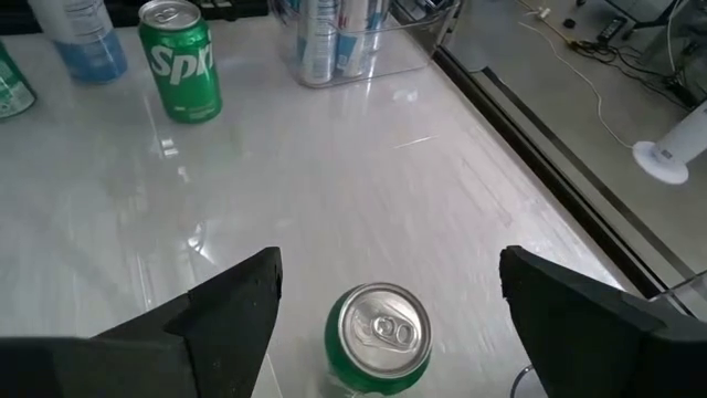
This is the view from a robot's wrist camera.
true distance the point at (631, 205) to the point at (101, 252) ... 215.7 centimetres
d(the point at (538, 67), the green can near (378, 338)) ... 274.3 centimetres
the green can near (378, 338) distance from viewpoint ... 20.0 centimetres
